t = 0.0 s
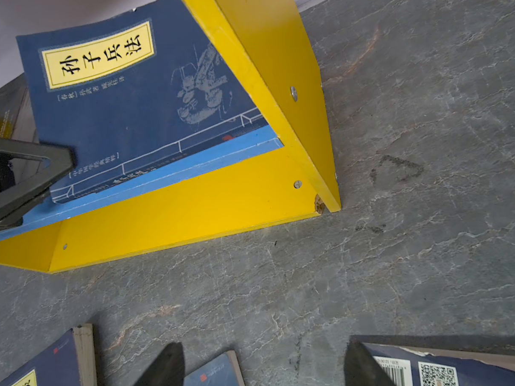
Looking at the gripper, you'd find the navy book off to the left in this shot.
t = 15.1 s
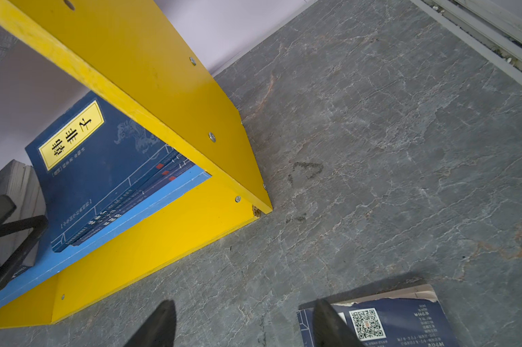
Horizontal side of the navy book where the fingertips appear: right
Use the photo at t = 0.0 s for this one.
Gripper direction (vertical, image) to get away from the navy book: down.
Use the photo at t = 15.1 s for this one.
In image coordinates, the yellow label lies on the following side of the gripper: left.
